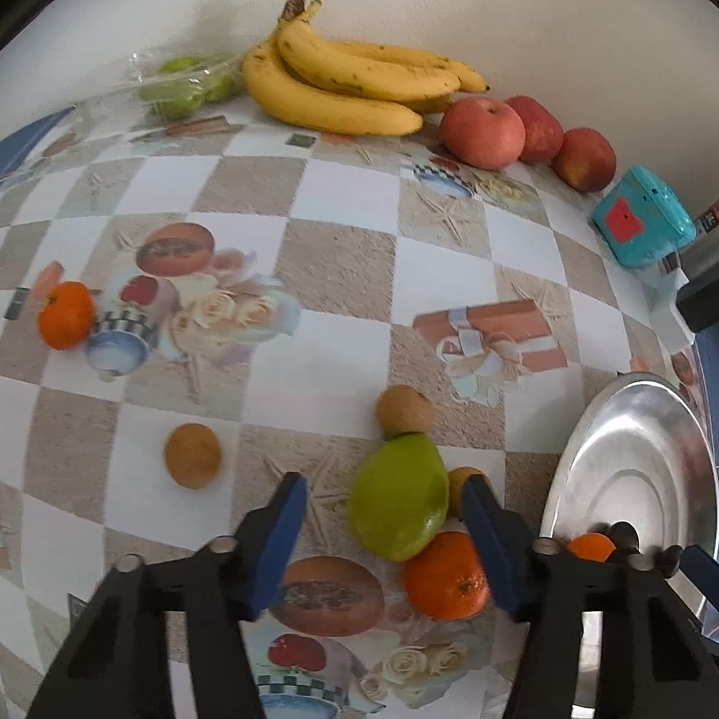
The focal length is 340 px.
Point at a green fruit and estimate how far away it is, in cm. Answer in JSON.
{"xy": [397, 503], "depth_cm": 11.9}
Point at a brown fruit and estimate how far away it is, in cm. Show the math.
Pixel: (404, 410)
Endpoints: (376, 413), (433, 406)
Apparent size = sqrt((433 - 376)^2 + (413 - 406)^2) = 57 px
Real size ≈ 2.5 cm
Depth = focal length * real size / apparent size = 340 * 2.5 / 57 = 14.9 cm
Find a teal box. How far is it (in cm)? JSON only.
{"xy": [640, 218], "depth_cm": 21.4}
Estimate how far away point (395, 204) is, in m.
0.201
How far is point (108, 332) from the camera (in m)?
0.139
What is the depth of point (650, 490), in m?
0.191
